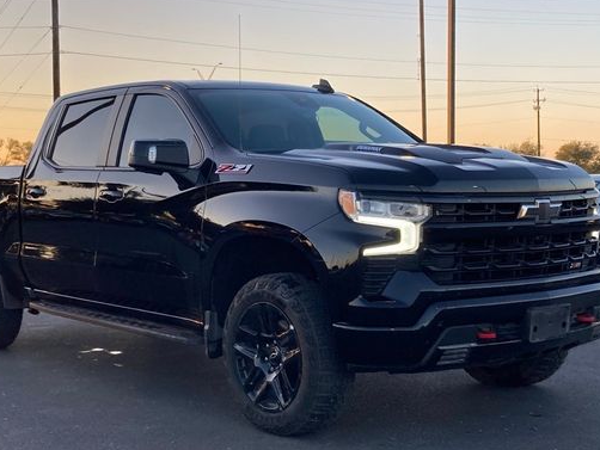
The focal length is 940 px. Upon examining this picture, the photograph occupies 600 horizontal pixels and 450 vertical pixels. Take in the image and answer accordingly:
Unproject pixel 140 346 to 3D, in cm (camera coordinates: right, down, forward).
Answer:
(-131, 100, 768)

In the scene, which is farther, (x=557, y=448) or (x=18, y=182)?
(x=18, y=182)

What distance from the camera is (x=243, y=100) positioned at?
19.6 ft

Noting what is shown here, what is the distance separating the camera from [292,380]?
16.2 ft

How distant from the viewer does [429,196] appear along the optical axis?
453 centimetres

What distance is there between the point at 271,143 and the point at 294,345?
137 cm

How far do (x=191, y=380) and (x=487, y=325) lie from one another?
2516mm

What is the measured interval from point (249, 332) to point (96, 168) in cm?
187

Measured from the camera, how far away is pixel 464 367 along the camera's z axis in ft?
15.5

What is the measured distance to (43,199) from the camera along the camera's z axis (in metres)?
6.62

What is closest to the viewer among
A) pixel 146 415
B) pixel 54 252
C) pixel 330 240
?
pixel 330 240

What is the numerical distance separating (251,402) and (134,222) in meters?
1.40

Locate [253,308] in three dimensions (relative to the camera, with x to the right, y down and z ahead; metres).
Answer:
(-0.25, 0.45, 5.02)

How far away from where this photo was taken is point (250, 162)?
16.8 feet

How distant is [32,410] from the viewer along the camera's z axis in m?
5.67

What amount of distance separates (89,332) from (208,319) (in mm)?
3432

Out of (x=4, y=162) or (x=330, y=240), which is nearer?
(x=330, y=240)

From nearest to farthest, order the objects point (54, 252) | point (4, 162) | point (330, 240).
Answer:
point (330, 240) → point (54, 252) → point (4, 162)

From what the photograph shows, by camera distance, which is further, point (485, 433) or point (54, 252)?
point (54, 252)

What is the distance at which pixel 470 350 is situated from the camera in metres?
4.57

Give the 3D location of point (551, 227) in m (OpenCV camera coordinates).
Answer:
(1.32, 0.01, 4.94)

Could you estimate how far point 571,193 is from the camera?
513 centimetres

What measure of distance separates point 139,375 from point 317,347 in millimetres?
2344
